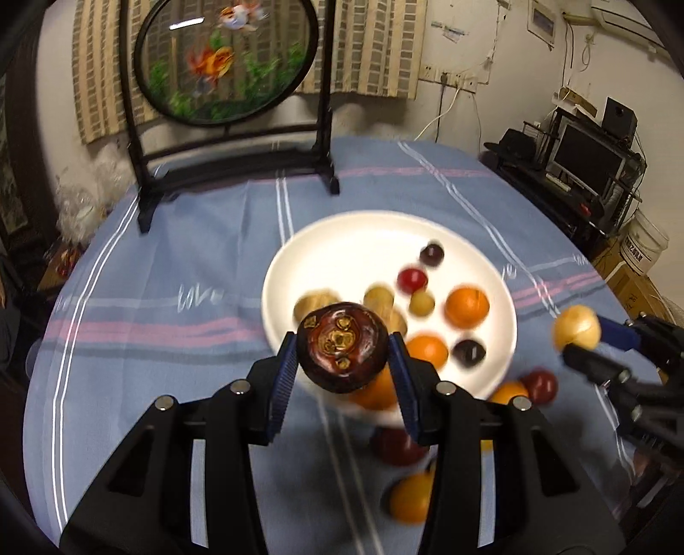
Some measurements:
(1) A horizontal line sweeps down the photo from the top edge. Which of the dark mottled fruit near [466, 351] or the dark red fruit near [393, 445] does it touch first?
Solution: the dark mottled fruit
(2) Tapping the dark brown round fruit near [340, 340] on its left side as the camera sees it: will that move the dark brown round fruit near [340, 340] away from the dark mottled fruit near [466, 351]?
Solution: no
(3) To line the dark brown round fruit near [340, 340] up vertically with the dark mottled fruit near [466, 351] in the picture, must the dark brown round fruit near [340, 340] slide to the left?
Solution: no
(4) Scrolling through this picture from its lower end, which of the dark mottled fruit near [466, 351] or the dark red fruit near [393, 445] do you come across first?
Solution: the dark red fruit
